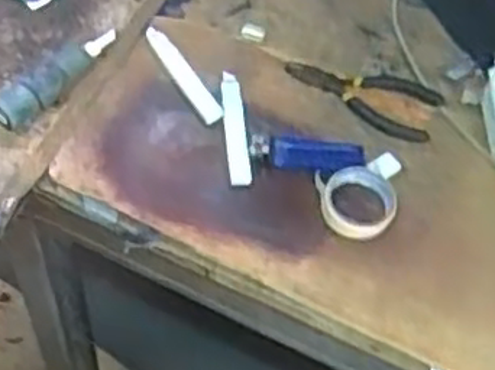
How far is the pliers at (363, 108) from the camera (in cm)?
68.1
